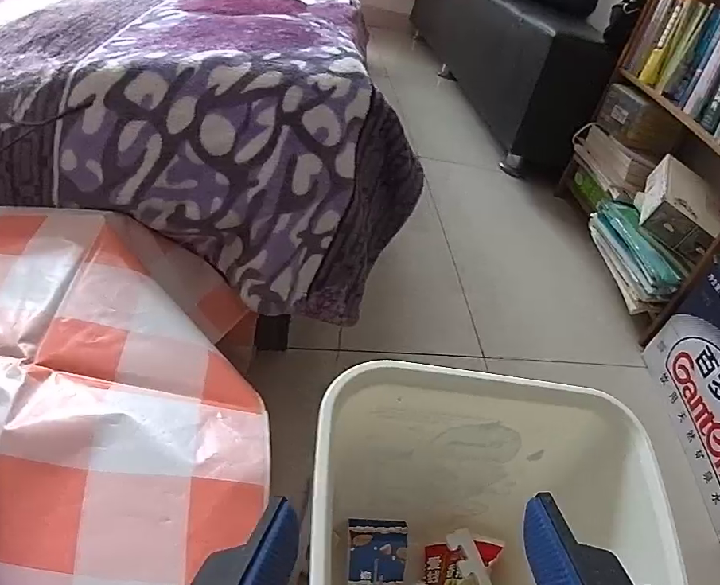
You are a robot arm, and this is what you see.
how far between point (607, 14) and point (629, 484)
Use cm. 158.8
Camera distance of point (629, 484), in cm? 28.2
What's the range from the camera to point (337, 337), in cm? 66.1
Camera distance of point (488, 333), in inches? 28.4
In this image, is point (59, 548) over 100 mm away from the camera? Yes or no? Yes
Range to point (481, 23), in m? 1.244
